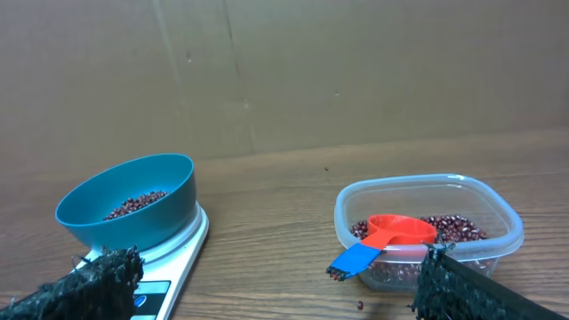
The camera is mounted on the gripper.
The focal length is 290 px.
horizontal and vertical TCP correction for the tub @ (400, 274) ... 10.7 centimeters to the right, 13.3 centimeters down
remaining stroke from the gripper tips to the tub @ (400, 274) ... 12.3 centimeters
